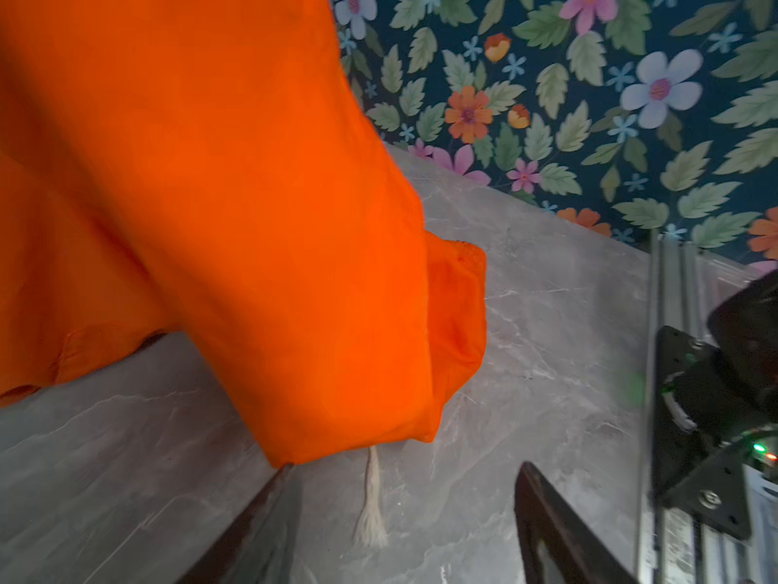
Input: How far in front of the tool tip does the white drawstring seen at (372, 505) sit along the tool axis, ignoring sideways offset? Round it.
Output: about 0.09 m
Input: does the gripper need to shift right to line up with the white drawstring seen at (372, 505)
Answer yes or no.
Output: no
